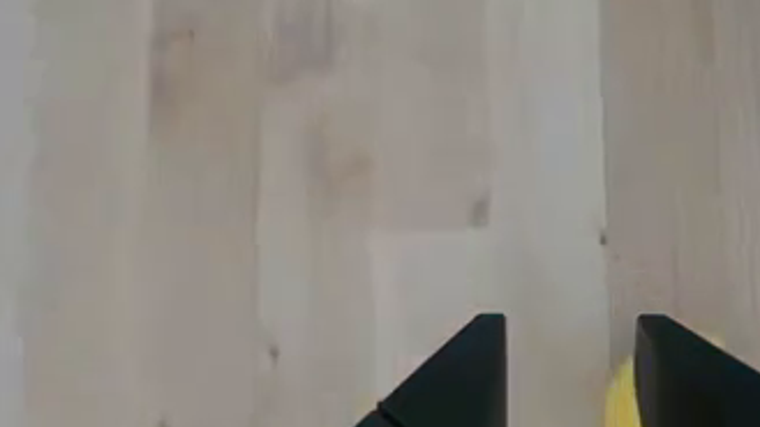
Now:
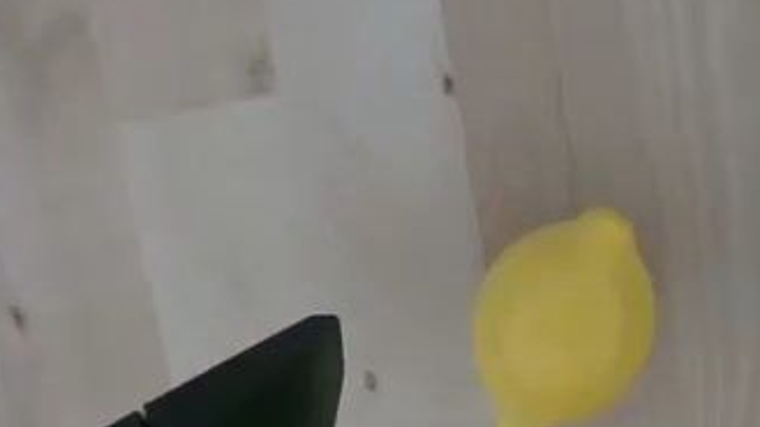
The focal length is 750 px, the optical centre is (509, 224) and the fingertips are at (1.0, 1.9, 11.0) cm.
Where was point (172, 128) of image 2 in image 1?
[415, 239]
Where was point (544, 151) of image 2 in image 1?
[659, 291]
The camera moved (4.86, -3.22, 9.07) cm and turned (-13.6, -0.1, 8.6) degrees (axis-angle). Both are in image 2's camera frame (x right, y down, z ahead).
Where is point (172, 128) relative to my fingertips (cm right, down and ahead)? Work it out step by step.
In image 1: (415, 239)
Lens distortion: small
Corrected for the turn = (415, 239) rotated by (13.6, 0.1, -8.6) degrees = (404, 73)
Shift in x = 404 - 172 = 232 px
Pixels from centre = 404 - 509 = -105 px
Depth = (focal length * move right - pixels from centre * move ahead) / shift = (750 * 4.86 - (-105) * 9.07) / 232 = (3645 - (-952.35)) / 232 = 4597.35 / 232 = 19.8 cm
Right of the camera = (x - centre x) * depth / focal length = (172 - 509) * 19.8 / 750 = -8.9 cm
Down from the camera = (y - centre y) * depth / focal length = (128 - 224) * 19.8 / 750 = -2.5 cm
Offset = (right, down, depth) - fingertips = (-8.9, -2.5, 19.8) - (1.0, 1.9, 11.0) = (-9.9, -4.4, 8.8) cm
Is that point where the fingertips would close? no
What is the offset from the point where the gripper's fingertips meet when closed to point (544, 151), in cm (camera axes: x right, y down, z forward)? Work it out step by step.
In image 1: (659, 291)
Lens distortion: small
Corrected for the turn = (659, 291) rotated by (13.6, 0.1, -8.6) degrees = (657, 89)
Shift in x = 657 - 544 = 113 px
Pixels from centre = 657 - 509 = 148 px
Depth = (focal length * move right - pixels from centre * move ahead) / shift = (750 * 4.86 - 148 * 9.07) / 113 = (3645 - 1342.36) / 113 = 2302.64 / 113 = 20.4 cm
Right of the camera = (x - centre x) * depth / focal length = (544 - 509) * 20.4 / 750 = 1.0 cm
Down from the camera = (y - centre y) * depth / focal length = (151 - 224) * 20.4 / 750 = -2.0 cm
Offset = (right, down, depth) - fingertips = (1.0, -2.0, 20.4) - (1.0, 1.9, 11.0) = (0.0, -3.9, 9.4) cm
Is that point where the fingertips would close? no
